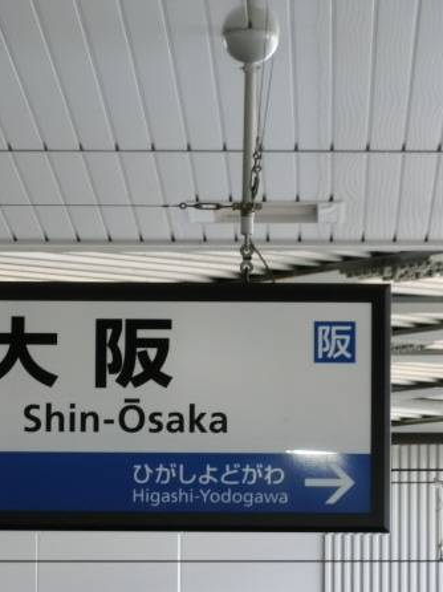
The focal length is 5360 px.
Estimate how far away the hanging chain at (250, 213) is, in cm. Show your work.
Opposite edges: (255, 143), (252, 272)
Actual size: about 31.5 cm
Size in the image = sqrt((255 - 252)^2 + (272 - 143)^2) = 129 px
Depth = focal length * actual size / size in the image = 5360 * 31.5 / 129 = 1308.8 cm
